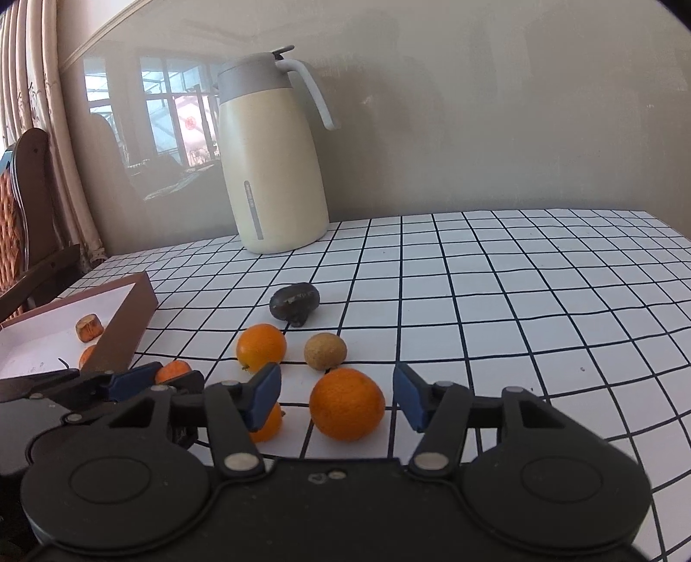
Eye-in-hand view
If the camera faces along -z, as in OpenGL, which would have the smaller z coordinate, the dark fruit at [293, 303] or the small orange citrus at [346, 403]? the dark fruit
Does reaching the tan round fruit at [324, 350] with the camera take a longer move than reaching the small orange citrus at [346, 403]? yes
